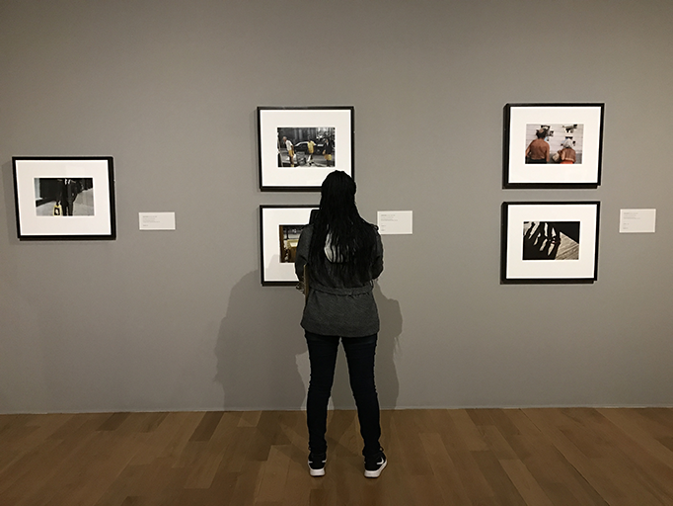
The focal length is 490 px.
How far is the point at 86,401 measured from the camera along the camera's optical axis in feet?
11.4

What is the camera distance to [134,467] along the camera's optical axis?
2703mm

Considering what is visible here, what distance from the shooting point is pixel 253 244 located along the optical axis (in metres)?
3.38

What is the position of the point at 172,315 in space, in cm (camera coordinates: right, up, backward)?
(-115, -44, -343)

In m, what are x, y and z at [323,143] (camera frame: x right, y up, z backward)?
(-0.09, 0.73, -3.28)

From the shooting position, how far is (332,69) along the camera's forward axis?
327 cm

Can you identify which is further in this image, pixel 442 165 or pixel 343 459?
pixel 442 165

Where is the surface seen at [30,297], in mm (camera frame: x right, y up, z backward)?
(-2125, -311, -3396)

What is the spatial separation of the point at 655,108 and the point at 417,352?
2.32 metres

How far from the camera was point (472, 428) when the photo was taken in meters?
3.16

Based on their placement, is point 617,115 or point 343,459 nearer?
point 343,459

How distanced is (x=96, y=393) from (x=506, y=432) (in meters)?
2.80

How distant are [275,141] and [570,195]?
204 cm

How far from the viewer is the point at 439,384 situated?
3475 millimetres

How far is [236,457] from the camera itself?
2.81 m

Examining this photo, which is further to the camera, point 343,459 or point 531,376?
point 531,376

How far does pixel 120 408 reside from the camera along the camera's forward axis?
3471mm

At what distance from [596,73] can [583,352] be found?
1.91 m

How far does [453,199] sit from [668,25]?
71.5 inches

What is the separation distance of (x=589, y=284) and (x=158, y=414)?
10.3 ft

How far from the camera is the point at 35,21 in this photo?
3.22 meters
